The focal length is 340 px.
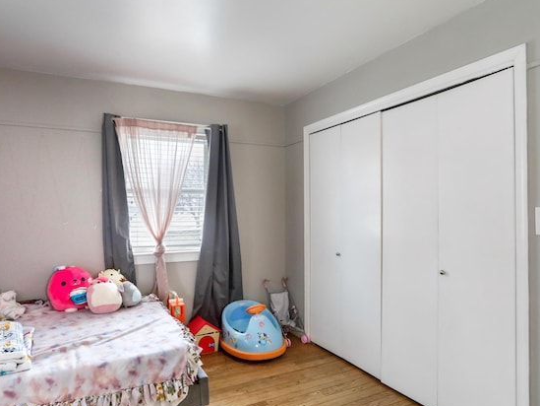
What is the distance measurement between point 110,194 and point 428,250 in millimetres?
2621

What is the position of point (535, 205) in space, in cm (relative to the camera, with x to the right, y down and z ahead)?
(136, 1, 181)

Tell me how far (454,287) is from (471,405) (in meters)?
0.69

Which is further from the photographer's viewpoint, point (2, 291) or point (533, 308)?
point (2, 291)

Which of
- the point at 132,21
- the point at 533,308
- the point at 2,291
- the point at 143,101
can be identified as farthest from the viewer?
the point at 143,101

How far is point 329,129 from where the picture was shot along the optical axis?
129 inches

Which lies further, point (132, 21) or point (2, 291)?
point (2, 291)

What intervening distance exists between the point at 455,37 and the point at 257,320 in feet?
8.61

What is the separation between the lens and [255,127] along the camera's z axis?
12.4ft

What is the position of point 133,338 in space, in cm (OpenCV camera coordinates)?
(-87, 86, 211)

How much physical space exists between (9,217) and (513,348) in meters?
3.63

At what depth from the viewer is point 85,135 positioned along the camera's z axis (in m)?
3.01

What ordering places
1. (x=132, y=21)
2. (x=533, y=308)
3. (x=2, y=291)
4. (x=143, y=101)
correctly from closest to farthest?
(x=533, y=308) → (x=132, y=21) → (x=2, y=291) → (x=143, y=101)

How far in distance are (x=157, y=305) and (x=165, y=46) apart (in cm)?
203

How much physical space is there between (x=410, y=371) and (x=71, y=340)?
2.30 metres

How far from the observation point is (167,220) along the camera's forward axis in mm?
3239

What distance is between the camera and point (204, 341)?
318 cm

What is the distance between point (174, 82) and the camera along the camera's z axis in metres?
3.19

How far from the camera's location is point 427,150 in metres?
2.36

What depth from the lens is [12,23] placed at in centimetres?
214

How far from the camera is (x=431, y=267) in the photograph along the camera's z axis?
2.33 metres

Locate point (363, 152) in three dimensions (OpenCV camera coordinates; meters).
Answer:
(0.77, -0.41, 2.86)

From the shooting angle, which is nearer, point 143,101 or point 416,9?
point 416,9
